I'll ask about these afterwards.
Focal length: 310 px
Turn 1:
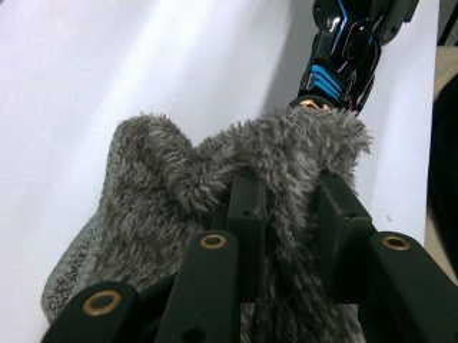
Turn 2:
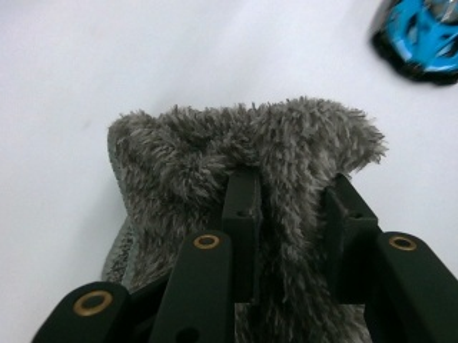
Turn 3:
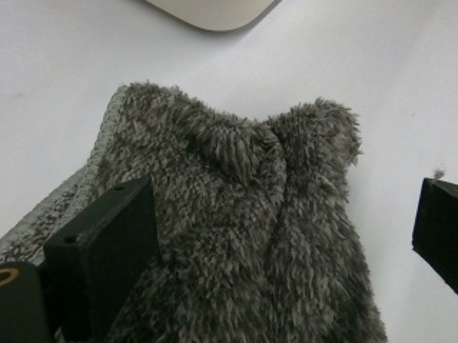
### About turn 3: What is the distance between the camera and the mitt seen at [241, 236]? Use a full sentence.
In camera coordinates, the mitt seen at [241, 236] has a depth of 101 millimetres.

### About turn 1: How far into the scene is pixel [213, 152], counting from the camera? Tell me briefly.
The scene depth at pixel [213, 152] is 107 millimetres.

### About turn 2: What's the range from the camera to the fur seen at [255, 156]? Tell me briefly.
The depth of the fur seen at [255, 156] is 92 millimetres.

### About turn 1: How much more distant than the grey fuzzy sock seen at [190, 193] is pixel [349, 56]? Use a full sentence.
Taking the grey fuzzy sock seen at [190, 193] as the reference, pixel [349, 56] is farther away by 53 millimetres.

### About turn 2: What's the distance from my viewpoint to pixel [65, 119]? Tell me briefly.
Pixel [65, 119] sits 208 millimetres from the camera.

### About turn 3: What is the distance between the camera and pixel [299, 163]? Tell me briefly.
The depth of pixel [299, 163] is 118 millimetres.

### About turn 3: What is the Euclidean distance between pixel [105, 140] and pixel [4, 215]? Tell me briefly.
Going straight from pixel [105, 140] to pixel [4, 215] covers 62 millimetres.

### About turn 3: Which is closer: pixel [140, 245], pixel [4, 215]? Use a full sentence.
Measured from the camera, the closer of pixel [140, 245] and pixel [4, 215] is pixel [140, 245].

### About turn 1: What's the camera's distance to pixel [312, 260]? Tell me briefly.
Pixel [312, 260] appears at a camera distance of 85 millimetres.

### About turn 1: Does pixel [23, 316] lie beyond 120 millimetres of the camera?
Yep.

